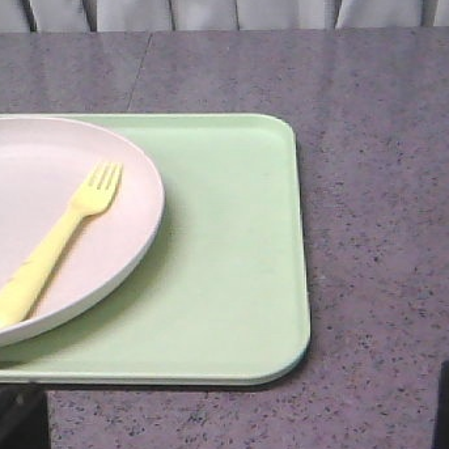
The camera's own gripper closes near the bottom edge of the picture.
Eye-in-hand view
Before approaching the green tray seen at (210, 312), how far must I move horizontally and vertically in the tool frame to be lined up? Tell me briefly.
You'd move 1.3 centimeters to the left and 8.7 centimeters down.
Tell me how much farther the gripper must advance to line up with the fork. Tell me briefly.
Roughly 23.7 centimeters ahead of the tips.
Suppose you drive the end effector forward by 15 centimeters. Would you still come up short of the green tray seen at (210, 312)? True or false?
True.
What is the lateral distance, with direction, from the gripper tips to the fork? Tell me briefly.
Estimate: 12.6 centimeters to the left.
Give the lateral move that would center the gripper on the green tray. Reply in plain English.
1.3 centimeters to the left to line up with the green tray.
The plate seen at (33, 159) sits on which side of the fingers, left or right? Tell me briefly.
Left, as far as I can tell.
